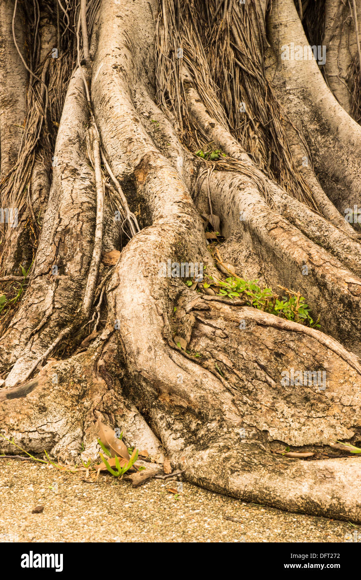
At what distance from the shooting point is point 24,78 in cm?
500

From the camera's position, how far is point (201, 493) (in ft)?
6.28

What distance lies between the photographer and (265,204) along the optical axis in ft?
10.8

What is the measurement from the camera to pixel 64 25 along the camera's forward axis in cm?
489

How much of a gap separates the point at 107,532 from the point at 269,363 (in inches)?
46.6

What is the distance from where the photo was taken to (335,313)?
267 cm

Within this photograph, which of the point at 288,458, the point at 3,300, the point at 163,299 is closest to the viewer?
the point at 288,458

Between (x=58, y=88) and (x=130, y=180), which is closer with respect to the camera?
(x=130, y=180)

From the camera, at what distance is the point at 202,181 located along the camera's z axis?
3809 mm

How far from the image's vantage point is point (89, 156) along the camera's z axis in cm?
374

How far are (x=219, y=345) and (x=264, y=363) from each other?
275mm

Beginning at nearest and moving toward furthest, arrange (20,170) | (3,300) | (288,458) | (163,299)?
1. (288,458)
2. (163,299)
3. (3,300)
4. (20,170)

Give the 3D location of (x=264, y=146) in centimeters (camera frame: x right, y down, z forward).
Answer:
(96, -165, 476)

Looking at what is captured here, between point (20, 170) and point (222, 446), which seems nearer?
point (222, 446)

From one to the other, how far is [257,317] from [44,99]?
151 inches

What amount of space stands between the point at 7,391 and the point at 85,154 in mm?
2311

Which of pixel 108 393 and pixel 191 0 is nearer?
pixel 108 393

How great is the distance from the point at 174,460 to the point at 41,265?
1.84 metres

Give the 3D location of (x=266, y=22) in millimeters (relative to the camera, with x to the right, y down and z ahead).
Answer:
(1081, -3341, 5176)

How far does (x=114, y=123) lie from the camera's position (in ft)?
12.0

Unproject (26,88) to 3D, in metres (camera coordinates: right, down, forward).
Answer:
(-1.85, -2.42, 4.99)

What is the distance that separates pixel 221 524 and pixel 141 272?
1.37m

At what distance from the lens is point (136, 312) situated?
2.34 metres
